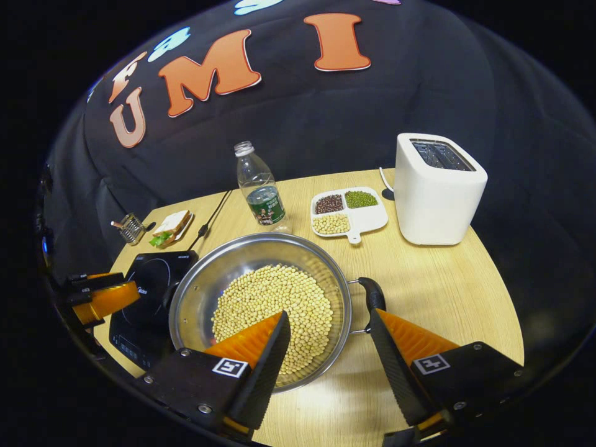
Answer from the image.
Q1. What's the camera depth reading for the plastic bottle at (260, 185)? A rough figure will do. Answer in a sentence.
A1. The plastic bottle at (260, 185) sits about 30cm away.

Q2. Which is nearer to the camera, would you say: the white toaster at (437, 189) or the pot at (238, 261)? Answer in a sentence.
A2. The nearer one is the white toaster.

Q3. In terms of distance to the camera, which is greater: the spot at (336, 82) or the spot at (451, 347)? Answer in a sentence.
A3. The farther one is the spot at (336, 82).

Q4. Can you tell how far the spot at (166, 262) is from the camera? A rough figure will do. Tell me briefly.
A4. Close to 34cm.

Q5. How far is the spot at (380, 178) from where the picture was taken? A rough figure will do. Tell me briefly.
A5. 49cm from the camera.

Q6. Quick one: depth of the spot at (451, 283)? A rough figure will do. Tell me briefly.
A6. Depth: 21cm.

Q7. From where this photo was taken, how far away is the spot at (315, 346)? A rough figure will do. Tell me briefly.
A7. About 19cm.

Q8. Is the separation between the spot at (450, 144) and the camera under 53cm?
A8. yes

